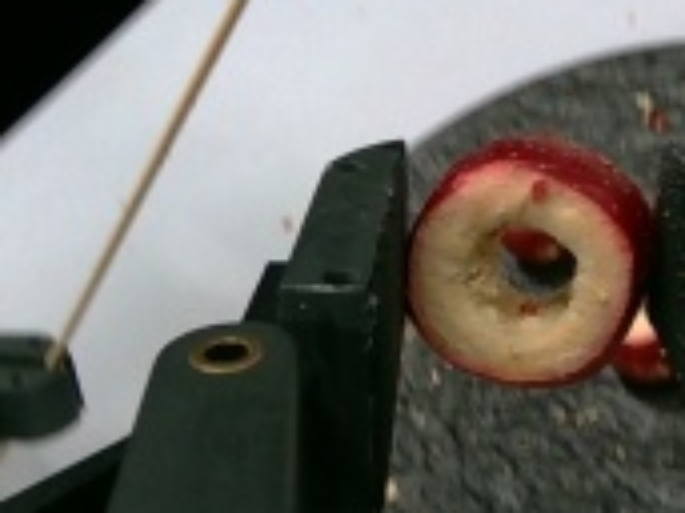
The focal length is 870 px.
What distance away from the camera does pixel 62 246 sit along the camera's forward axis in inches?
16.43

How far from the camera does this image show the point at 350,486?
0.08 m

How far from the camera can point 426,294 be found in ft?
0.34

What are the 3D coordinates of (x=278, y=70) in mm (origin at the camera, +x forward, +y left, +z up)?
(411, 29, 88)

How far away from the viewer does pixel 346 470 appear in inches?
3.13

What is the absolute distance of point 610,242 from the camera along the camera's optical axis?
95 mm

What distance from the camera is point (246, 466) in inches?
2.41

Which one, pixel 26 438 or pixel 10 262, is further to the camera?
pixel 10 262

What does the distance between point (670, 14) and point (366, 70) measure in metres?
0.13

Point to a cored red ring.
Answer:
(530, 266)

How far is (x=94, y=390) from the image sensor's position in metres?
0.34

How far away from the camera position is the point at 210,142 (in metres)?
0.40

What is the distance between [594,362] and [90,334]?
28.9cm

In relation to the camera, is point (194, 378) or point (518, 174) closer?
point (194, 378)

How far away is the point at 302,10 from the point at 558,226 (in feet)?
1.19

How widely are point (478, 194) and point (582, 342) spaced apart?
21 millimetres

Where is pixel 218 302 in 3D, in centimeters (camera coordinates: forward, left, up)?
(32.6, 4.3, -1.6)

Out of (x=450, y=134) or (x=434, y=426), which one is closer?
(x=434, y=426)
